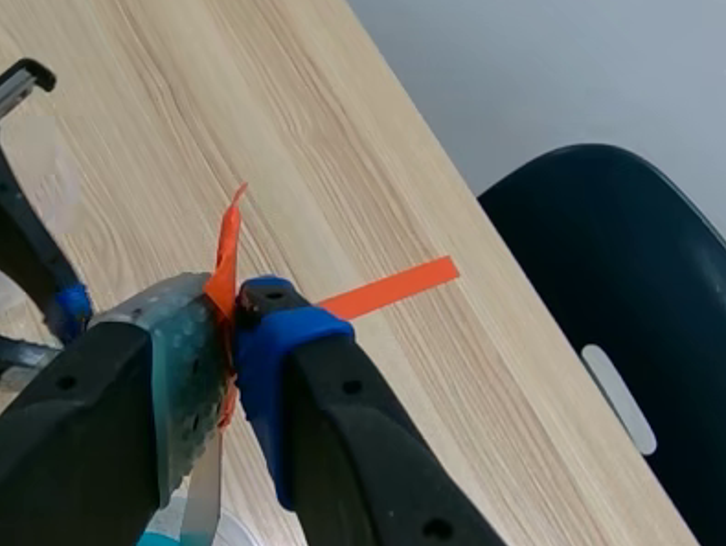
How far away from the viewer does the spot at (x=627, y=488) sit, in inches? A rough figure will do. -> 22 inches
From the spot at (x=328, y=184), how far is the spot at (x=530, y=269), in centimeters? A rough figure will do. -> 22 centimeters
